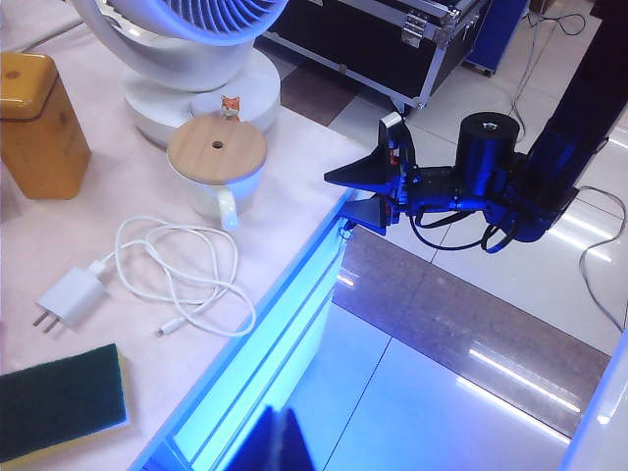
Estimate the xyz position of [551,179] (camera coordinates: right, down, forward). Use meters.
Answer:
(0.226, -0.057, 0.440)

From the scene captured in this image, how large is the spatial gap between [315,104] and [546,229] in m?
1.549

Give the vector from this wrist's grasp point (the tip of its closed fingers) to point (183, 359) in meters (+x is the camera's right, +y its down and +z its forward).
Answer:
(-0.122, 0.079, 0.328)

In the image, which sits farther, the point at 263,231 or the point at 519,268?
the point at 519,268

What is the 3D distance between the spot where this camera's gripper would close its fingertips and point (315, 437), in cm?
109.7

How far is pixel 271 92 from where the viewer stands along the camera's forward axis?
0.599m

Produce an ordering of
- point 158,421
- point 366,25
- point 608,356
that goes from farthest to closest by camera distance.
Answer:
point 366,25 > point 608,356 > point 158,421

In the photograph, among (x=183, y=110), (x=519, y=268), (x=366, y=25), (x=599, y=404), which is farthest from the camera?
(x=366, y=25)

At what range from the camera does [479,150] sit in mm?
492

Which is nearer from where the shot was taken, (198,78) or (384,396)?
(198,78)

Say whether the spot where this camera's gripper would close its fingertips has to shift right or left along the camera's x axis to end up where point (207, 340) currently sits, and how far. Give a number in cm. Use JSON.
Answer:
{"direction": "left", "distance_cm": 10.3}

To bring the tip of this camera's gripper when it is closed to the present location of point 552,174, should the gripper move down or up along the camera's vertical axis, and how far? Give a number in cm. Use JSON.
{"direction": "up", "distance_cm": 9.9}

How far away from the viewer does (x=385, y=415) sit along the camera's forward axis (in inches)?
44.97

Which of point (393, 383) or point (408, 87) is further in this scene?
point (408, 87)

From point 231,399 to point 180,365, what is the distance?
16.4 cm

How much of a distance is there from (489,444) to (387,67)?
136.2cm

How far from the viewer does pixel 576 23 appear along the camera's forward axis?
2633 millimetres

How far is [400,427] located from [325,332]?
31.2cm

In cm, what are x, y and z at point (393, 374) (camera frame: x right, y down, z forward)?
(19.3, 37.3, 120.7)

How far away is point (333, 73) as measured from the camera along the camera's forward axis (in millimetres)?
2043

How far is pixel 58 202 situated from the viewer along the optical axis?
514mm

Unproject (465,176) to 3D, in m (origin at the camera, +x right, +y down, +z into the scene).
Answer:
(0.167, -0.071, 0.522)

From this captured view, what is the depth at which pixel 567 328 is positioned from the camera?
53.47 inches

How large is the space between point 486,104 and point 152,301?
194.9 centimetres

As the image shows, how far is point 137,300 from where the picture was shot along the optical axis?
45.3 cm

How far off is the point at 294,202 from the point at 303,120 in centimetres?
15.9

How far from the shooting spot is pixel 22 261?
464mm
